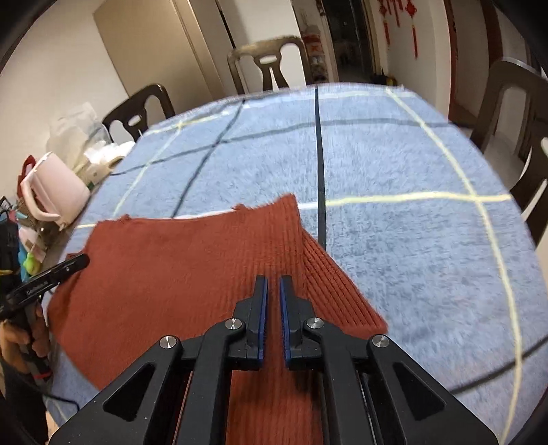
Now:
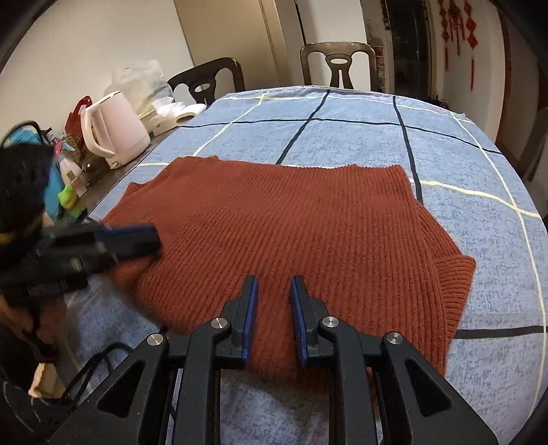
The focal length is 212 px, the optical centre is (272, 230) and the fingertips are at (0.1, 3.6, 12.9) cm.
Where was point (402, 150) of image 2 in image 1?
[311, 159]
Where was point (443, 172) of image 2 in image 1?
[363, 178]
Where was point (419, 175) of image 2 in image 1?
[327, 193]
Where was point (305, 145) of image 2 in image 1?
[202, 184]
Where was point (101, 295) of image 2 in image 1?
[64, 364]
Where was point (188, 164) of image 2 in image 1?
[105, 229]
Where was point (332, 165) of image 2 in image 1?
[221, 208]
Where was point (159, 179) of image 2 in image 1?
[86, 249]
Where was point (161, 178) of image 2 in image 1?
[87, 246]
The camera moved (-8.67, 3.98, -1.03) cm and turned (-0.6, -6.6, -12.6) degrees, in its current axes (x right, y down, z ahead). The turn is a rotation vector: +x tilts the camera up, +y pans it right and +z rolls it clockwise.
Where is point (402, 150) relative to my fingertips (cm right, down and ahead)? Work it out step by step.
In image 1: (311, 159)
Lens distortion: too large to triangulate
Depth by eye: about 22.5 cm
Right of the camera: about 17.2 cm
Down from the camera: about -10.6 cm
Offset = (right, down, depth) - fingertips = (17.2, -10.6, 22.5) - (0.1, 3.6, 12.9) = (17.1, -14.2, 9.6) cm
Between the fingers? no
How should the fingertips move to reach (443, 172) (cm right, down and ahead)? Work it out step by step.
In image 1: (363, 178)
Lens distortion: too large to triangulate
Depth by eye: about 18.3 cm
Right of the camera: about 20.4 cm
Down from the camera: about -6.9 cm
Offset = (right, down, depth) - fingertips = (20.4, -6.9, 18.3) - (0.1, 3.6, 12.9) = (20.3, -10.5, 5.4) cm
Between the fingers? no
